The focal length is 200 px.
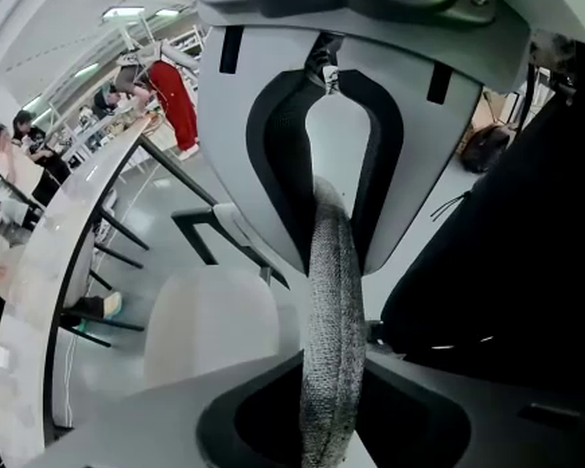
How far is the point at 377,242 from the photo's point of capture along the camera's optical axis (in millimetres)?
103

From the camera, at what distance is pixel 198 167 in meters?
1.887

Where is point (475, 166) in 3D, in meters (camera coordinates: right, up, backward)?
(1.189, 0.489, -1.000)

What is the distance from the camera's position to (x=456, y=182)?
1072 mm

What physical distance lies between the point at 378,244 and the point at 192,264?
1390mm

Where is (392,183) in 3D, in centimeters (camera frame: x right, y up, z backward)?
(4.9, 2.6, -9.3)

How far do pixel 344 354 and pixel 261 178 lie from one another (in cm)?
8.9

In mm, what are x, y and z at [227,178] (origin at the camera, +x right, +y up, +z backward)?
(-35, 30, -110)

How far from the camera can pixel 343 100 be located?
7.816ft

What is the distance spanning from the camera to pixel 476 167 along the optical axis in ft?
3.254

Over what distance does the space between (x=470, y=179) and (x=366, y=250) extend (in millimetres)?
1519

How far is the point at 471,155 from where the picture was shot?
3.272 feet

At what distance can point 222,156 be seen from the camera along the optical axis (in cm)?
10.7

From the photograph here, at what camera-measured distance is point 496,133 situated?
759mm

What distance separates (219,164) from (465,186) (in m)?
1.503

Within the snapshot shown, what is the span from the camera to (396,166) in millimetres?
92
